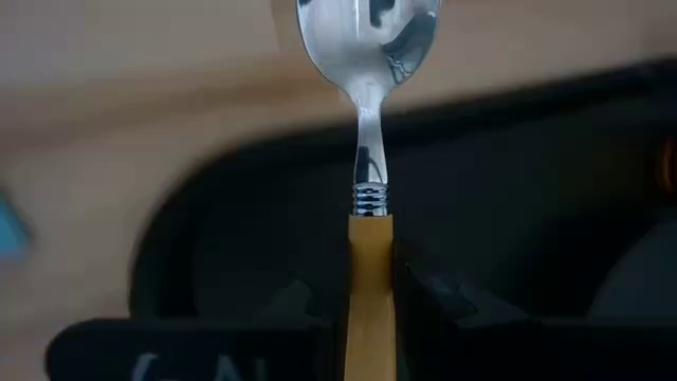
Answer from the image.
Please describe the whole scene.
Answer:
A shiny metal spoon with a yellowish handle is upright in the middle of the view, in front of a dark, round-cornered object that is out of focus. Behind that is a blurry light brown surface, with a bit of blue at the left edge. A dark shape with partly visible pale lettering is at the bottom.
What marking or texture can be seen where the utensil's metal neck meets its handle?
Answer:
There is a set of ridged metal rings around the neck just above the handle.
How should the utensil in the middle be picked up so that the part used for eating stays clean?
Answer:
Hold it by its yellowish handle and avoid touching the bowl of the spoon.
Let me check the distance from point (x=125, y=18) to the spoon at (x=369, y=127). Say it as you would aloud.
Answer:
one hundred twenty millimetres
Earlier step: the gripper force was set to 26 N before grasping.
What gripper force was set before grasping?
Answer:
26 N
